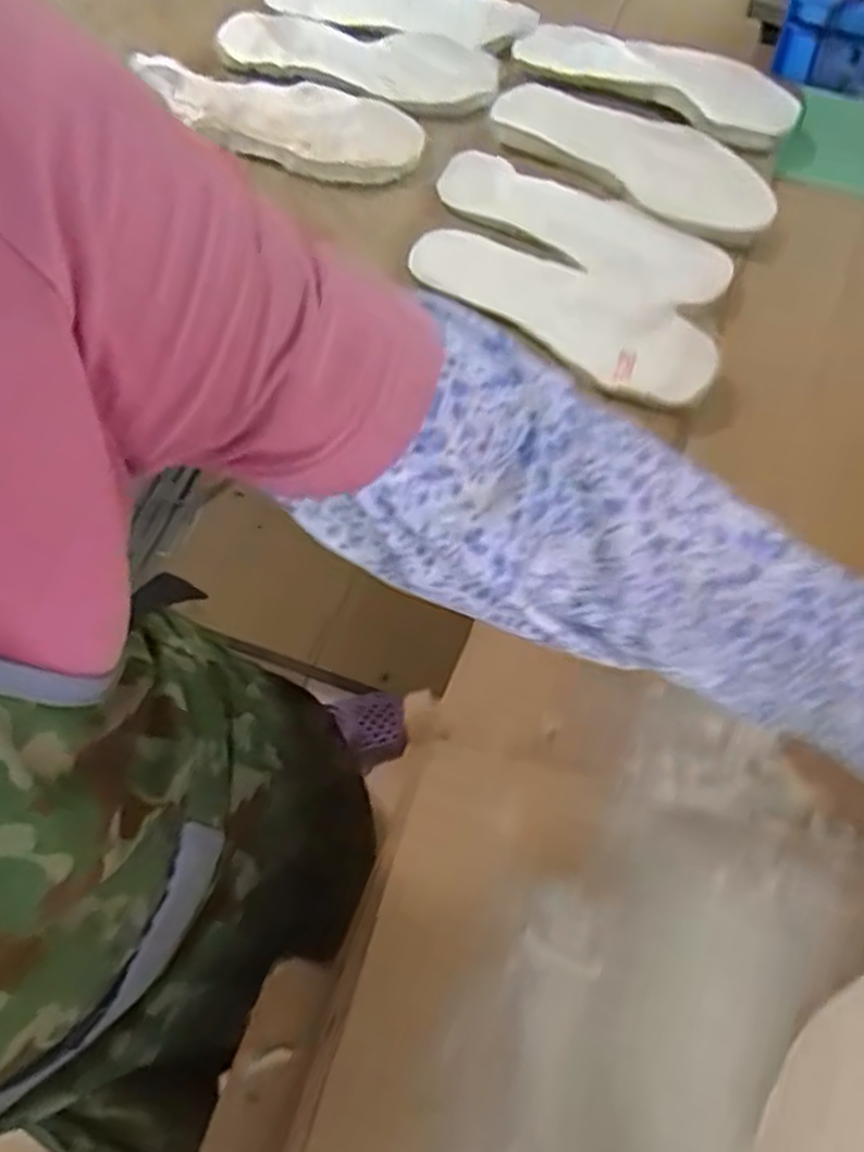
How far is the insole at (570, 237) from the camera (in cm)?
70.0
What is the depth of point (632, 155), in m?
0.719
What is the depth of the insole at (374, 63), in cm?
78.2
